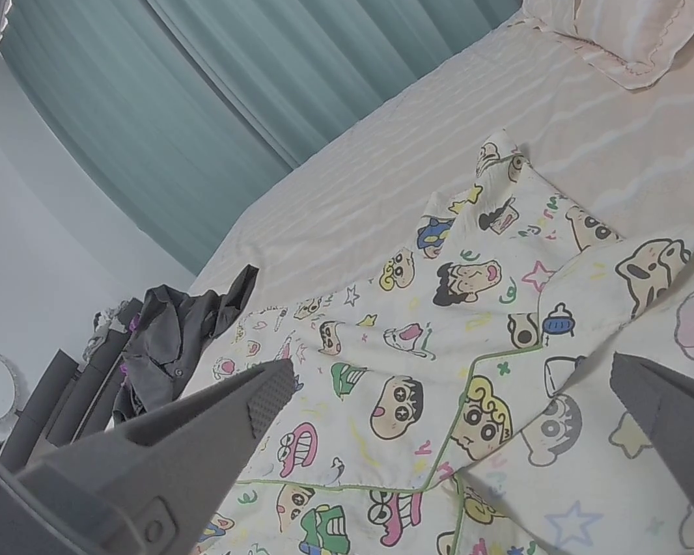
the spot at pixel (230, 34) distance from lens	138.1 cm
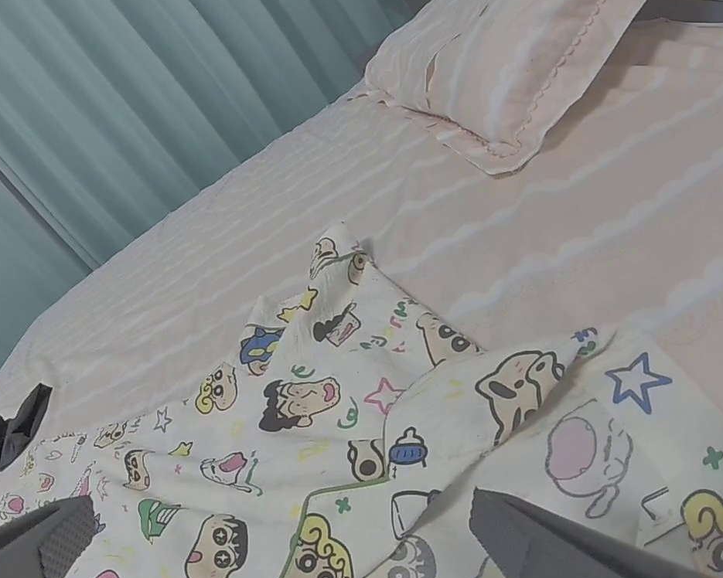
the spot at pixel (25, 362) distance from lens	84.7 cm
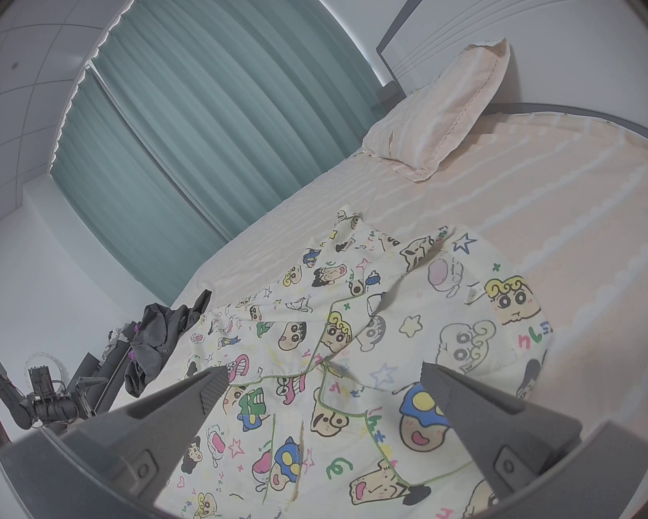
the spot at pixel (168, 201) distance from lens	158.2 cm
